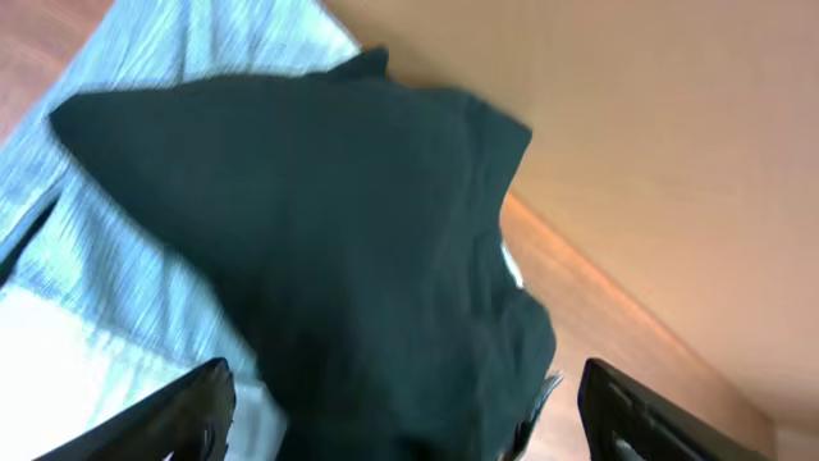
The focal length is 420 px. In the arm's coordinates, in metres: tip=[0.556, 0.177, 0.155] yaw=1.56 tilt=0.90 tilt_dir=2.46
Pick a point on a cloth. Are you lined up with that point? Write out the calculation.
Cloth: pixel (111, 319)
Going straight down, the gripper lands at: (222, 342)
Offset right in the image ≈ -0.048 m
Offset up in the image ≈ 0.010 m
Image right, in the arm's axes = (cos(yaw), sin(yaw)) = (cos(1.56), sin(1.56)) = (0.011, 1.000)
Image up, in the arm's axes = (-sin(yaw), cos(yaw)) = (-1.000, 0.011)
Move = offset right × image right + offset up × image up = -0.048 × (0.011, 1.000) + 0.010 × (-1.000, 0.011) = (-0.011, -0.048) m
New position = tip + move = (0.556, 0.177) + (-0.011, -0.048) = (0.545, 0.129) m
Length of the move = √((-0.011)² + (-0.048)²) = 0.049 m
Lined up (within 0.02 m)? 0.049 ≥ 0.02, so no
